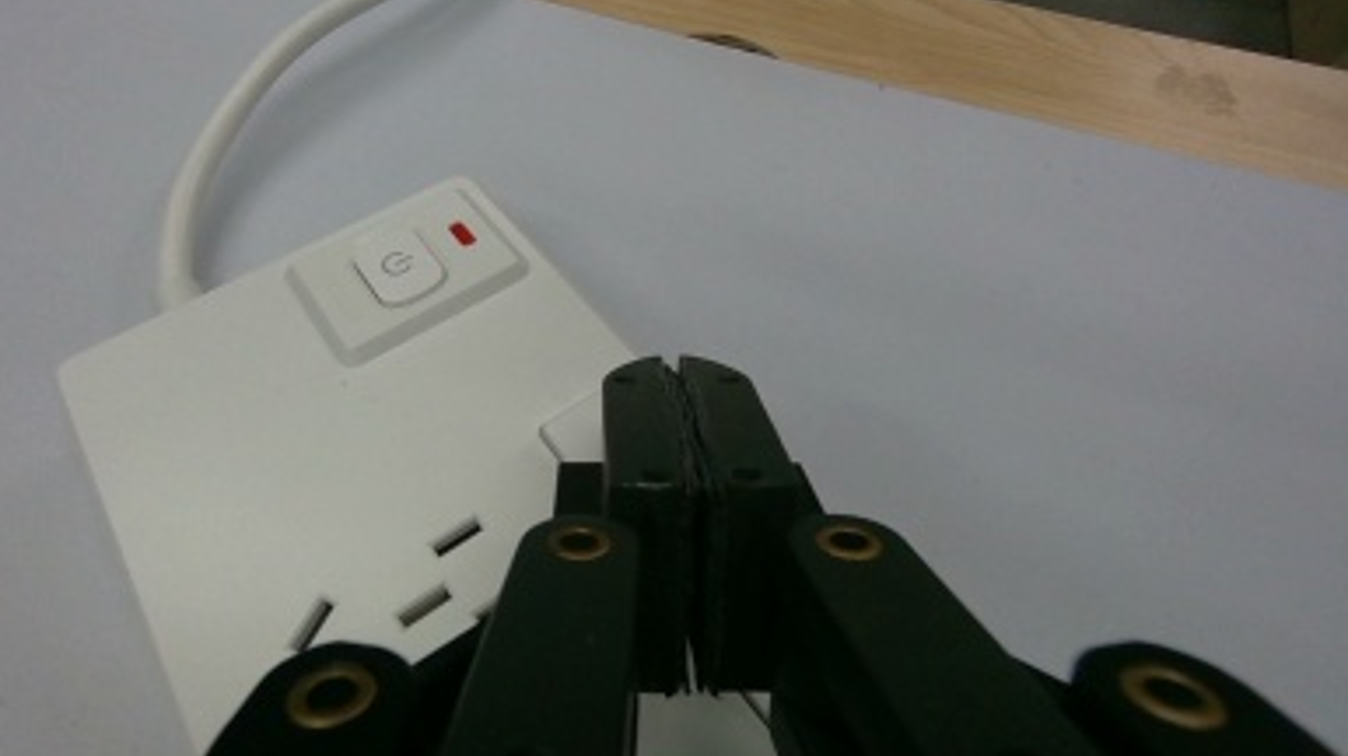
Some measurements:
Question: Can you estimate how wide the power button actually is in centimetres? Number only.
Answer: 1.2

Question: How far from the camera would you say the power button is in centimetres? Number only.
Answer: 13.9

